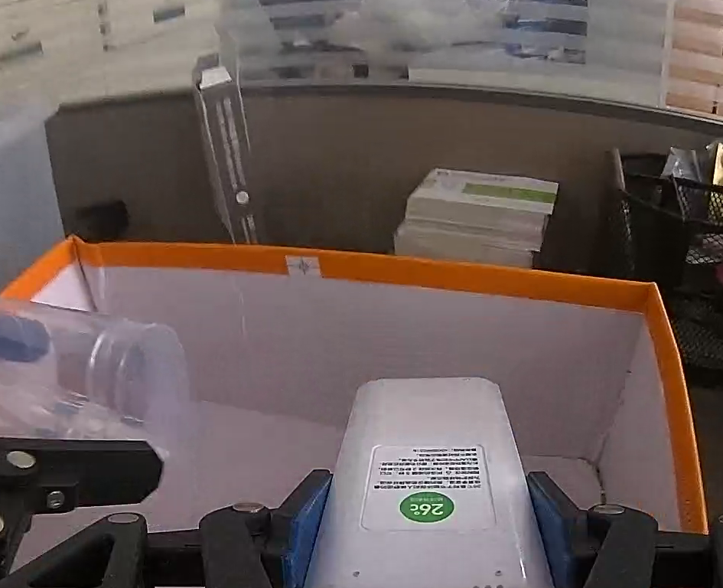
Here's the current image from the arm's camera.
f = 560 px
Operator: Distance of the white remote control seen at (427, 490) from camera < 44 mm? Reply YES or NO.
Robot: NO
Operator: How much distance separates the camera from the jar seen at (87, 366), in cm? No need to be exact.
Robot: About 16 cm
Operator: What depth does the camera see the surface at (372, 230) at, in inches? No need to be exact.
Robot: About 18 in
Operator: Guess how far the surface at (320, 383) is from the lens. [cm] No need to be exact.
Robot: About 27 cm
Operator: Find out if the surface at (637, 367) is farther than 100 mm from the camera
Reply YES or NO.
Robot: YES
